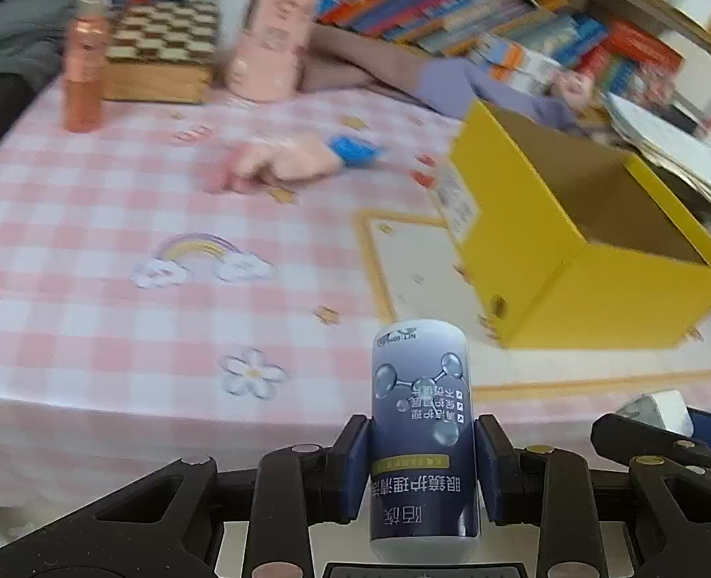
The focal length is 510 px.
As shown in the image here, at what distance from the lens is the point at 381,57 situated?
66.8cm

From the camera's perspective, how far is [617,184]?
54.9 cm

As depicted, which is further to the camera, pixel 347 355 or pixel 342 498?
pixel 347 355

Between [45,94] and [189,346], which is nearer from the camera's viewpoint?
[189,346]

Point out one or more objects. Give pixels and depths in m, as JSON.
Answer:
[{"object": "blue cylindrical bottle", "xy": [423, 434], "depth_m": 0.127}, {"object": "yellow box", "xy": [588, 271], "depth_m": 0.331}]

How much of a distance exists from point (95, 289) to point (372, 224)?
0.810 ft

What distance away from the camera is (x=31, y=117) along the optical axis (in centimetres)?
42.6

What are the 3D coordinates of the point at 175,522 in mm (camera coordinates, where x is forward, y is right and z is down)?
(72, -30, 37)

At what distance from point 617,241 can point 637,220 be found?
0.128ft

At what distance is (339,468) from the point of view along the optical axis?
0.337ft

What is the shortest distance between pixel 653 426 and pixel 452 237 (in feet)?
1.043

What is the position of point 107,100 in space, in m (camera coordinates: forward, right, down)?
(0.481, -0.278, -0.205)

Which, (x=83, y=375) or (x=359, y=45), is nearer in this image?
(x=83, y=375)

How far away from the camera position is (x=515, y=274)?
375mm

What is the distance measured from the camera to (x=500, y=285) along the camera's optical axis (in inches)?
15.48

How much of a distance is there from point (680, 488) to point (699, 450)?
0.081 meters

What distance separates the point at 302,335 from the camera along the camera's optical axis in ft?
1.113

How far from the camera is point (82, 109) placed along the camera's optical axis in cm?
41.3
